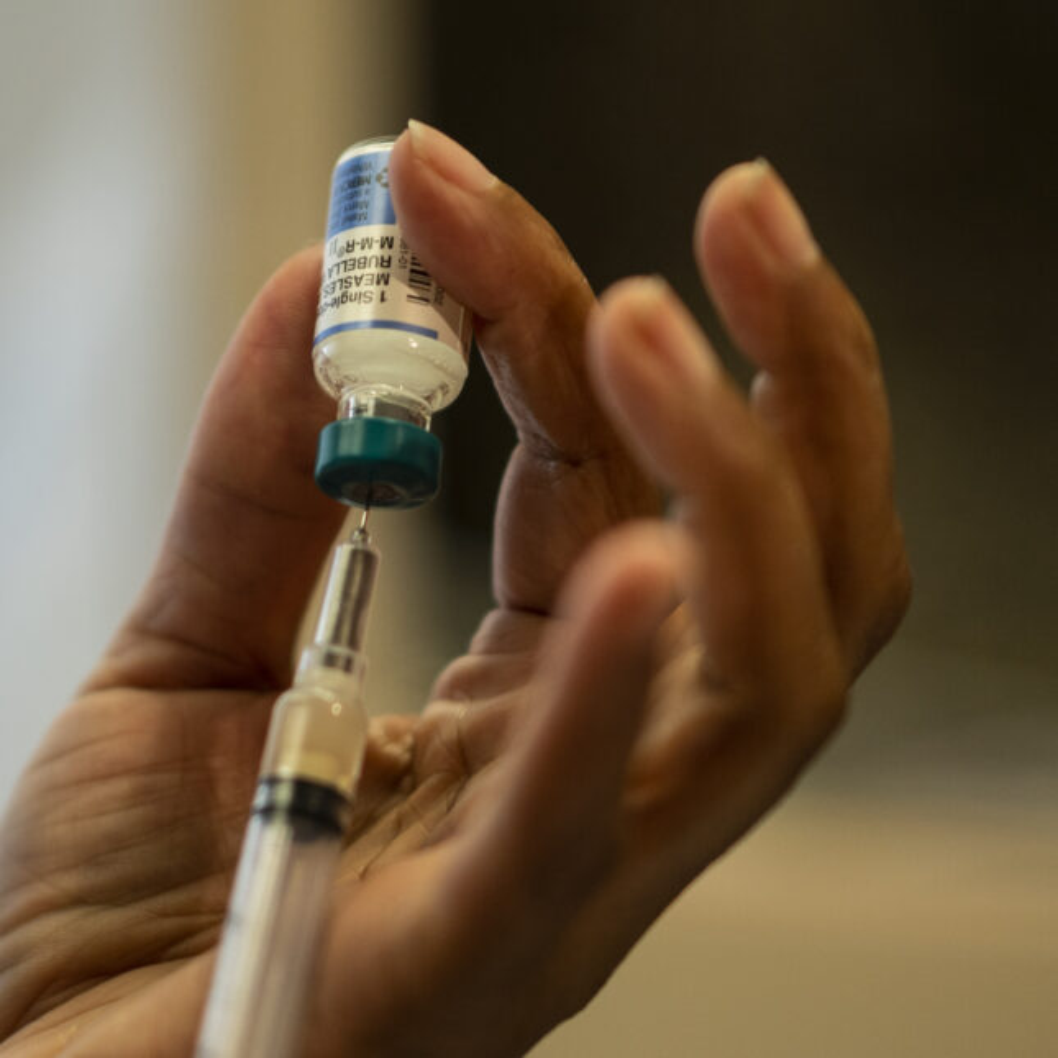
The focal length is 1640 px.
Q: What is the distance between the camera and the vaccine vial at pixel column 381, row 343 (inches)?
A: Its depth is about 7.0 inches.
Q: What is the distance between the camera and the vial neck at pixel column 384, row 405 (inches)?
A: Its depth is about 7.1 inches.
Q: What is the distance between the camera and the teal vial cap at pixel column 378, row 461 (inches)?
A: Its depth is about 6.7 inches.
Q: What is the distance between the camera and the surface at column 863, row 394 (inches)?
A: Its depth is about 6.4 inches.
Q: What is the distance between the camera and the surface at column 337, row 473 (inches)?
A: Its depth is about 6.8 inches.
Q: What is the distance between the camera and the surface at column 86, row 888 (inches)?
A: Its depth is about 7.6 inches.
